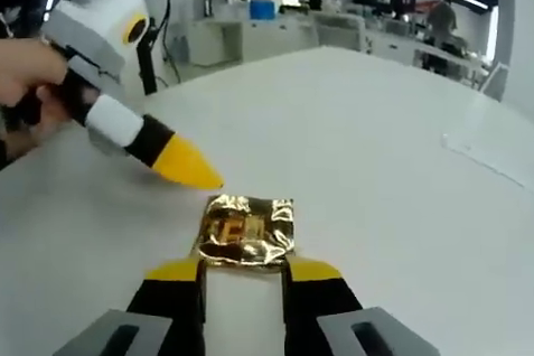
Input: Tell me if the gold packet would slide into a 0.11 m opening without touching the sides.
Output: Yes
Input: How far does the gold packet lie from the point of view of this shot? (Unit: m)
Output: 0.140 m
